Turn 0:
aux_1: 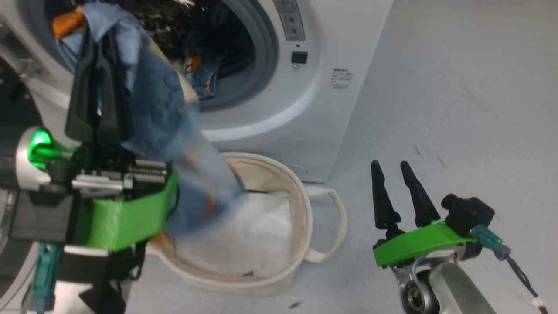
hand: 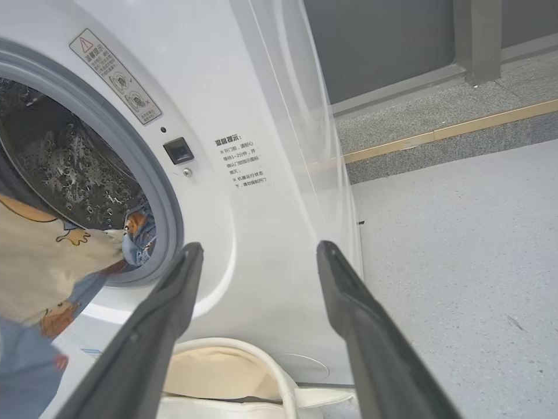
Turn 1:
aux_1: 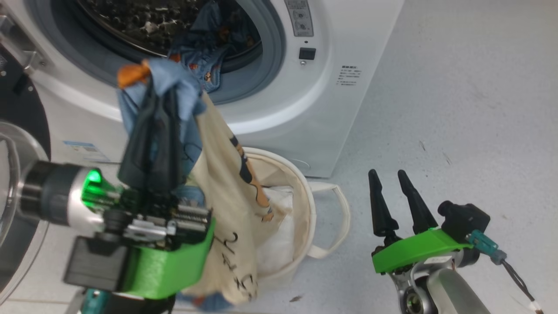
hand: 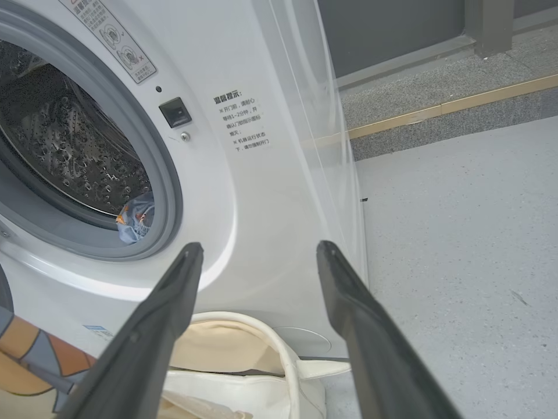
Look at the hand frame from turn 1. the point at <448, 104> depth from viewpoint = 0.849 m
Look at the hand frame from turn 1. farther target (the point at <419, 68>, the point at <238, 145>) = The point at <419, 68>
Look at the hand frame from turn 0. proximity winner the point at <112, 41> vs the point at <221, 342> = The point at <112, 41>
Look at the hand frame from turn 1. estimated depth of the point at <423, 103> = 0.893 m
